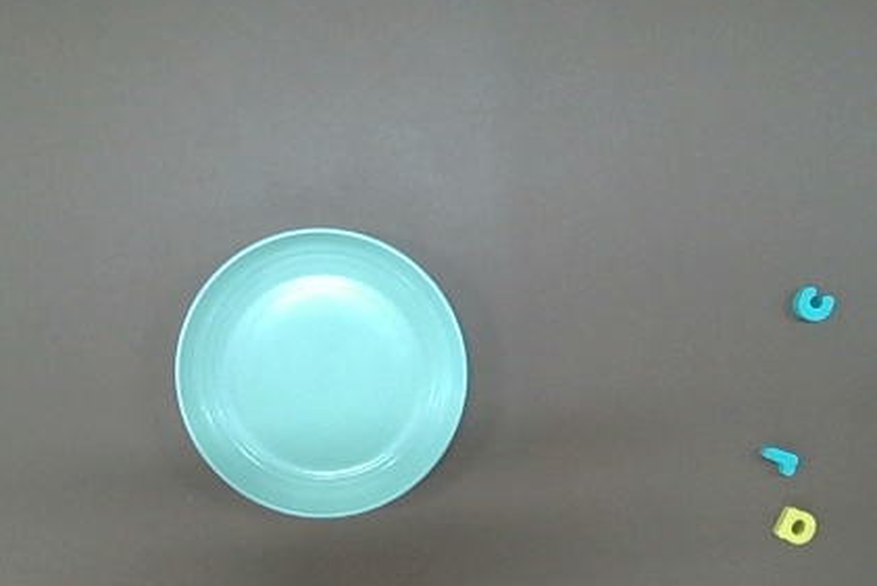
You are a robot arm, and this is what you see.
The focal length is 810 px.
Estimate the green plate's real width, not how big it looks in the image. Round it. ~20 cm.
